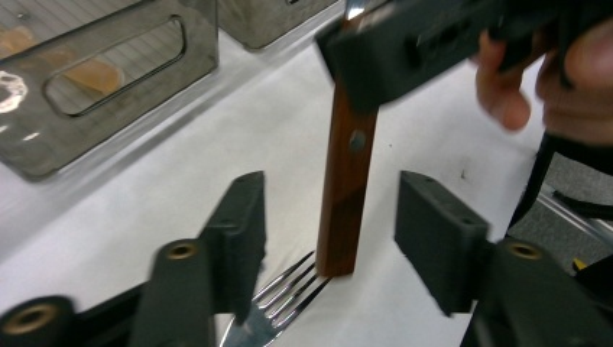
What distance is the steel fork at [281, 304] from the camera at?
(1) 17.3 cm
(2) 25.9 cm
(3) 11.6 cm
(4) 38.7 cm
(1) 17.3 cm
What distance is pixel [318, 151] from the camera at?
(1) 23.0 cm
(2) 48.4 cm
(1) 23.0 cm
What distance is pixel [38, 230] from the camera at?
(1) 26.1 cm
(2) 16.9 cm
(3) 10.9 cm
(2) 16.9 cm
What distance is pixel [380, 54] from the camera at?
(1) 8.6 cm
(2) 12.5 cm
(1) 8.6 cm
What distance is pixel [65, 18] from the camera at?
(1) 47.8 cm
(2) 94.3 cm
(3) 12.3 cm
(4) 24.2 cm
(4) 24.2 cm
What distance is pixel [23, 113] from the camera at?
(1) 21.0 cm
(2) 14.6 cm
(2) 14.6 cm
